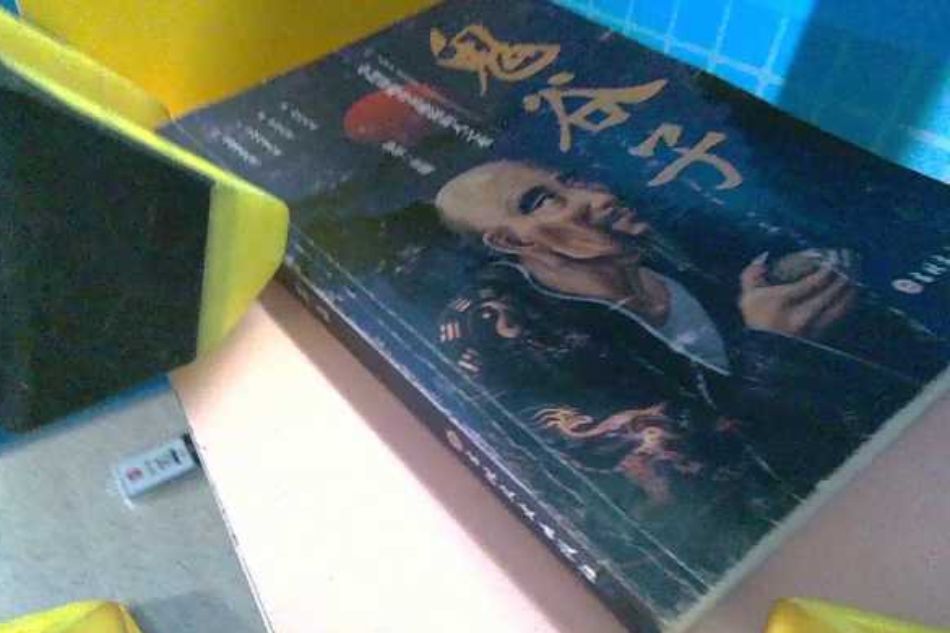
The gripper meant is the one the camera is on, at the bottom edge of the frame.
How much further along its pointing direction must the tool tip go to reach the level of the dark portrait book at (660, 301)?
approx. 0.058 m

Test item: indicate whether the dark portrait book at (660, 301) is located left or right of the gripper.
right

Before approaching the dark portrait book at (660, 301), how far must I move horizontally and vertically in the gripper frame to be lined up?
right 0.045 m / up 0.032 m

